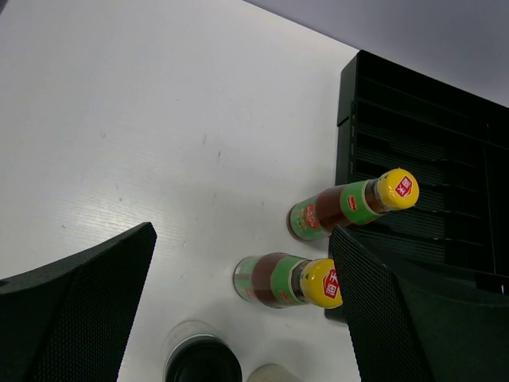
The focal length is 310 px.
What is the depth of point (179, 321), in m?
0.347
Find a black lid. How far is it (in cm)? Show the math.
Location: (205, 361)
Edge pixels: (172, 360), (237, 360)
Size in the image = 237 - 172 = 65 px
True size ≈ 5.2 cm
Distance from the camera = focal length · true size / size in the image = 310 · 5.2 / 65 = 24.8 cm
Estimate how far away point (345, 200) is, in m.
0.291
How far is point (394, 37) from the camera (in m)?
0.506
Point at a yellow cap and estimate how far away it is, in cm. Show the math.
Location: (319, 278)
Edge pixels: (314, 260), (324, 307)
Size in the image = √((324 - 314)² + (307 - 260)²) = 48 px
True size ≈ 3.2 cm
Distance from the camera = focal length · true size / size in the image = 310 · 3.2 / 48 = 20.7 cm
